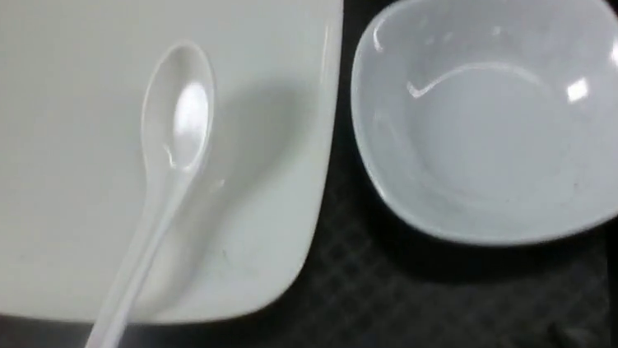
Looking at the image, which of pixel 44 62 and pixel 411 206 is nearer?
pixel 411 206

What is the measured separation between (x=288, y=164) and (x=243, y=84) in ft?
0.167

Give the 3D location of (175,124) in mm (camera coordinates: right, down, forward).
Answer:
(-67, -25, 373)

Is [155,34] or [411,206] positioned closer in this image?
[411,206]

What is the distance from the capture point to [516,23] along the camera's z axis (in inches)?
14.22

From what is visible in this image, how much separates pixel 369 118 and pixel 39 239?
169mm

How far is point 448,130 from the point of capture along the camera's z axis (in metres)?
0.367

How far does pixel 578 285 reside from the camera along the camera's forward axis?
0.340m

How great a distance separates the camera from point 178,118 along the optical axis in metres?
0.374

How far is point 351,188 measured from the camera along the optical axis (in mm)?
362

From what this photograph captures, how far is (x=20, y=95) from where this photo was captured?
1.264ft

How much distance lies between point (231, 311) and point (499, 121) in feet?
0.515

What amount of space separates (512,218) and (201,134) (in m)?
0.153

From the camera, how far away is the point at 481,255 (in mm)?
348

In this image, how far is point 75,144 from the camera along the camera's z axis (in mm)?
375

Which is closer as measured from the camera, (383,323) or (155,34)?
(383,323)

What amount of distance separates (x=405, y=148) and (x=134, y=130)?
0.446 feet

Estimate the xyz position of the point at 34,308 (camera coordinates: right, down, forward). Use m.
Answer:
(-0.124, 0.061, 0.332)

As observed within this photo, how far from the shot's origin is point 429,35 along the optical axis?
363 millimetres

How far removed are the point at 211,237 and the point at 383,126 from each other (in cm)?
9.7

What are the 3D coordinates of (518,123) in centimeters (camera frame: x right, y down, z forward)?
(9.9, -2.4, 36.2)
